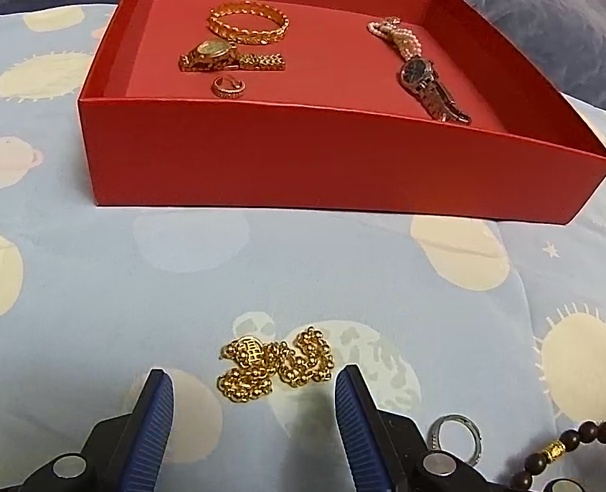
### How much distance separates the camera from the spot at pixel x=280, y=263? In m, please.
0.161 m

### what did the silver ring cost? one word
Unknown

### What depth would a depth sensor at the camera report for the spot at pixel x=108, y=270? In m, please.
0.142 m

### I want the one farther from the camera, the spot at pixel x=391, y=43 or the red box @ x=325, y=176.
the spot at pixel x=391, y=43

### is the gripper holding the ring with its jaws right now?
No, the jaws are open with nothing gripped between them.

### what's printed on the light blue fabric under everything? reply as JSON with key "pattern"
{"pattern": "pale cream suns, planet-like circles and small stars"}

